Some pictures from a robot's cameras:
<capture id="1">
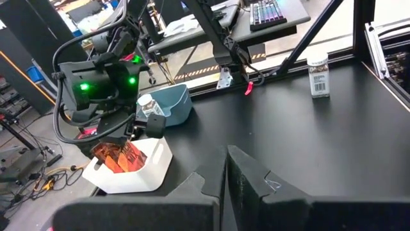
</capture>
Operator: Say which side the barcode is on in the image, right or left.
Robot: right
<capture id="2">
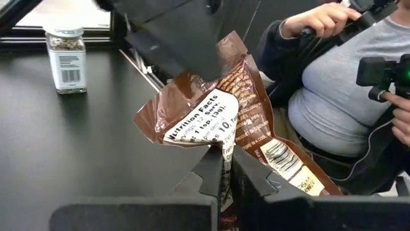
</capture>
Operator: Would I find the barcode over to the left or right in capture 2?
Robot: left
